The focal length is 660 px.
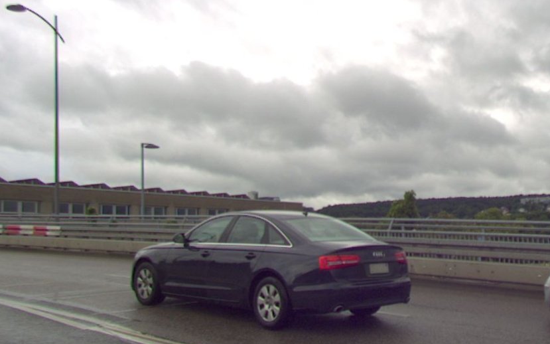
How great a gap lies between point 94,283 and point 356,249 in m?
8.49

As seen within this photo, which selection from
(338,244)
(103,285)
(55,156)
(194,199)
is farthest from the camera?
(194,199)

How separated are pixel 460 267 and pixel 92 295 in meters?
7.03

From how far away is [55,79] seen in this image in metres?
27.3

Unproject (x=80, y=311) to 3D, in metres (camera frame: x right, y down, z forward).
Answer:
(-2.66, 1.92, 9.97)

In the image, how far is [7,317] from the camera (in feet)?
32.0

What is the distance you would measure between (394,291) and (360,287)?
376 mm

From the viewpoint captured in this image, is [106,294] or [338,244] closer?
[338,244]

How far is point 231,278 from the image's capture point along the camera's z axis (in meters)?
8.88

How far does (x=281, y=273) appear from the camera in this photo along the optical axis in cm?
807

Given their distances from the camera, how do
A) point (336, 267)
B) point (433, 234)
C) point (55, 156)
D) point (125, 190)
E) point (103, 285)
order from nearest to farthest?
1. point (336, 267)
2. point (103, 285)
3. point (433, 234)
4. point (55, 156)
5. point (125, 190)

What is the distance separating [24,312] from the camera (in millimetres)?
10195

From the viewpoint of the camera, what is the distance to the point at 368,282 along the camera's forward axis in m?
7.01

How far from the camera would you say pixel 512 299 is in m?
11.0

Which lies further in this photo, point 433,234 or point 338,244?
point 433,234

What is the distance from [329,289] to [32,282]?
9.24m

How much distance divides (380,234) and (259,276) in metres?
1.59

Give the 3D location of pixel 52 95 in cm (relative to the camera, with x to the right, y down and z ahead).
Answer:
(-809, -277, 2709)

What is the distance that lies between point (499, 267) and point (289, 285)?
5.73 m

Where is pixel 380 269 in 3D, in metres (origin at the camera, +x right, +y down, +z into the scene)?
(1.13, 1.01, 7.00)

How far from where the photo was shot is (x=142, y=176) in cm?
3048

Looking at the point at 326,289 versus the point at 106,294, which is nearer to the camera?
the point at 326,289

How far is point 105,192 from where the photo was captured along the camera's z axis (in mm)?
71334
